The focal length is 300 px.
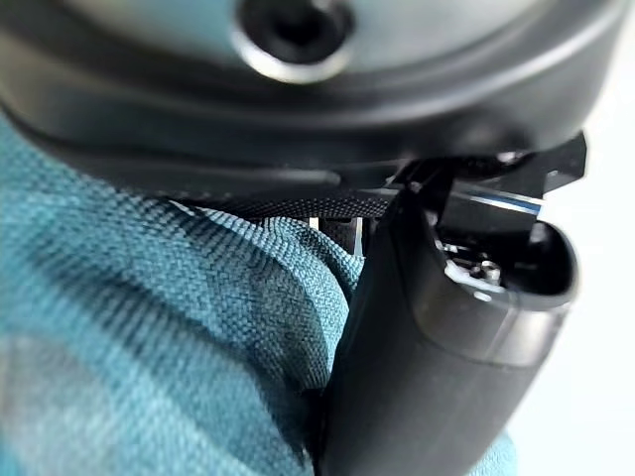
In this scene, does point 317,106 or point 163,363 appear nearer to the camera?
point 317,106

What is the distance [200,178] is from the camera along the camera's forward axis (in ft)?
0.245

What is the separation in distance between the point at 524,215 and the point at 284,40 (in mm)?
53

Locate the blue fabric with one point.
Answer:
(149, 347)

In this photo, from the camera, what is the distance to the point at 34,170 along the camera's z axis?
64 mm

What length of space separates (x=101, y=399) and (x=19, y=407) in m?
0.015

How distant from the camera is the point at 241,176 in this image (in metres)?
0.075

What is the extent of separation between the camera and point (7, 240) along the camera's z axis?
55 millimetres

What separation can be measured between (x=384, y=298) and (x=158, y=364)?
0.178 ft

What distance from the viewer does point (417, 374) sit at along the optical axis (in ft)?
0.208

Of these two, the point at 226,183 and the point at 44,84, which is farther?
the point at 226,183

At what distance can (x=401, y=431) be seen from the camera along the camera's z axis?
0.071m

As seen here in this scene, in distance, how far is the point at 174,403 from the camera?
74mm

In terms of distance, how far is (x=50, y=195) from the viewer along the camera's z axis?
0.066 meters

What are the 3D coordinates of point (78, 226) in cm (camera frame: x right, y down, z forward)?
(-5.7, -0.5, 6.8)

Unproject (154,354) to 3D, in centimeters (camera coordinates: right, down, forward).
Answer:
(-4.0, 2.4, 6.9)

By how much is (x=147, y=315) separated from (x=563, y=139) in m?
0.093
